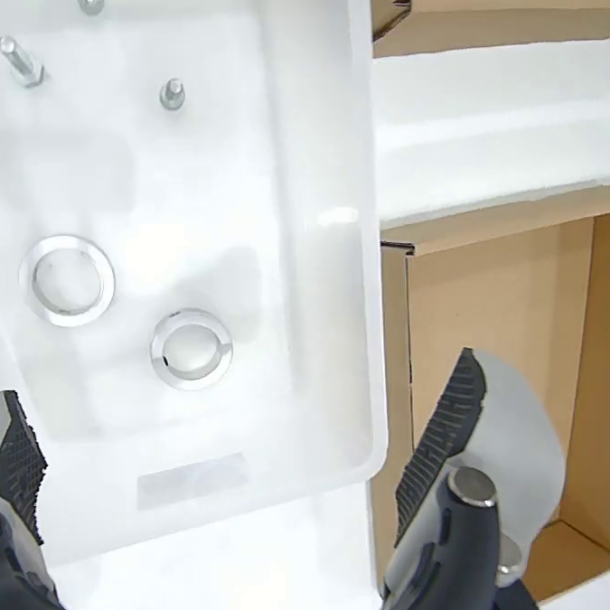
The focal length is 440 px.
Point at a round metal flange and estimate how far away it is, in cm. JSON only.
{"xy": [39, 302], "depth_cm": 24.1}
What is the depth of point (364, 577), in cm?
38.5
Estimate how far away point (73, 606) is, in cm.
32.9
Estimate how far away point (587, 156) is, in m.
0.299
